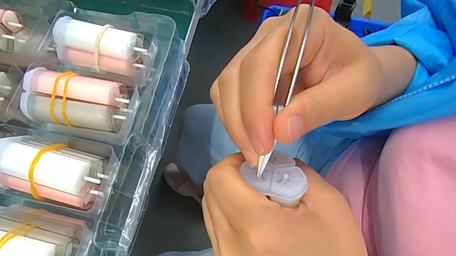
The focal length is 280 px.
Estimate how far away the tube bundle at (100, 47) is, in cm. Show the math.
Edge pixels: (52, 34), (148, 55)
Actual span: about 7.6 cm
Apparent span = sqrt((148 - 52)^2 + (55 - 34)^2) = 98 px
Distance = focal length * actual span / apparent span = 280 * 7.6 / 98 = 21.7 cm
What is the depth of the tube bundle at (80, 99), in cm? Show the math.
Edge pixels: (22, 91), (127, 107)
Actual span: about 7.4 cm
Apparent span = sqrt((127 - 22)^2 + (107 - 91)^2) = 106 px
Distance = focal length * actual span / apparent span = 280 * 7.4 / 106 = 19.5 cm
